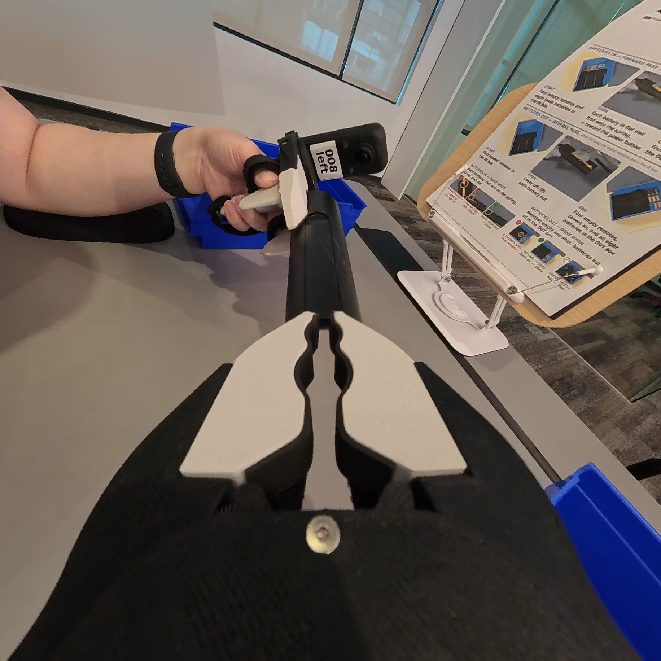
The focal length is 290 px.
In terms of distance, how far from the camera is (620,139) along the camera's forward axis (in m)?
0.363

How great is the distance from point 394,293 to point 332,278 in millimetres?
403

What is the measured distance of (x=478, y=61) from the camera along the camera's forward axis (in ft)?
9.058

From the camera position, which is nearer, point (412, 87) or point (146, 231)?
point (146, 231)

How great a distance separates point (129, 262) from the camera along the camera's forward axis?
1.243 ft

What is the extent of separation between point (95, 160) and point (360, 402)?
0.408 metres

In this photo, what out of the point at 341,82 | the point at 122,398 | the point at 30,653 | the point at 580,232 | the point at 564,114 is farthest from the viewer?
the point at 341,82

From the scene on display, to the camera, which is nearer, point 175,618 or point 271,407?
point 175,618

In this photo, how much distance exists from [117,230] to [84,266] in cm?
6.4

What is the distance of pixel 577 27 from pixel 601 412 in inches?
168.45

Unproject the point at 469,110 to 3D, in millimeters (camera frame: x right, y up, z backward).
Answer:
(1416, 2240, -2993)

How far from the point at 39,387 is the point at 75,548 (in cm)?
28.8

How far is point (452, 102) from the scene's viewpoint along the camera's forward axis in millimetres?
2945

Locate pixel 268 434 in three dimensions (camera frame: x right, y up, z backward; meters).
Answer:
(-0.016, -0.026, -0.072)

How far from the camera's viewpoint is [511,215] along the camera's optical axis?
0.430 meters

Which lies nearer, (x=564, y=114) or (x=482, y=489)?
(x=482, y=489)

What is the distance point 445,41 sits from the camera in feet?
9.045

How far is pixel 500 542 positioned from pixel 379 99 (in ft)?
12.135

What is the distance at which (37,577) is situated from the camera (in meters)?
0.181

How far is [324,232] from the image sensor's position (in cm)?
21.5

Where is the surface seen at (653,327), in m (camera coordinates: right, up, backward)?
(3.921, 0.038, -3.582)

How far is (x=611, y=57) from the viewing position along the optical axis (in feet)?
1.283

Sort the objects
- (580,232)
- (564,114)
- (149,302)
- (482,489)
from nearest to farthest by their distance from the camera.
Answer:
(482,489), (149,302), (580,232), (564,114)
